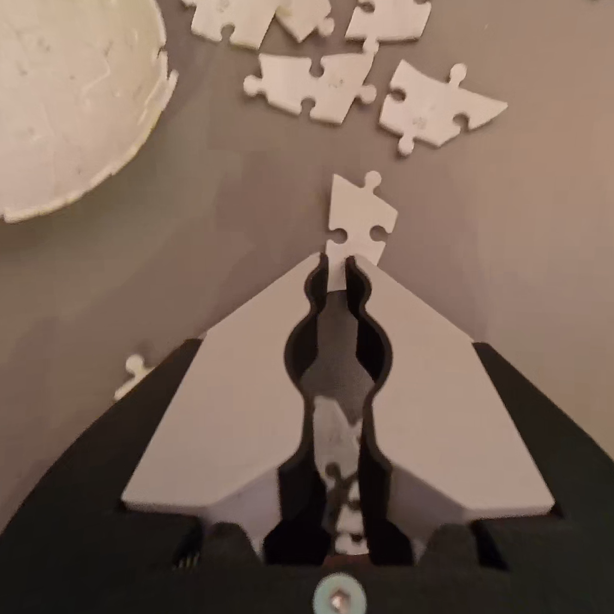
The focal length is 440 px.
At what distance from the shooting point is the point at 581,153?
149 millimetres

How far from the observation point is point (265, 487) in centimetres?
6.8

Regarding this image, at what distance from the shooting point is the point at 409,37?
0.15 metres

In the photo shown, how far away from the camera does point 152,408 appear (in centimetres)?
8.1

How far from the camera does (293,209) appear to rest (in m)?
0.16

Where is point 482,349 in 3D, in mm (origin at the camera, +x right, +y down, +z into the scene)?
(38, 9, 91)

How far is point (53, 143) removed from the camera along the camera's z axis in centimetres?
16.1

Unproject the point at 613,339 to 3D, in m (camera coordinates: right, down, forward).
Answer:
(0.107, 0.011, 0.145)

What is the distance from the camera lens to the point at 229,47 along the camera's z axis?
16.3 cm

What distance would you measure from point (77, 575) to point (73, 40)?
0.17 metres

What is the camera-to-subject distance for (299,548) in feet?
0.50

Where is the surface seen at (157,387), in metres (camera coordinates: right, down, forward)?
(-0.028, 0.015, 0.085)

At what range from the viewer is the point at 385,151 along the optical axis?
0.16 meters

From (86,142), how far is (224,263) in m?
0.06
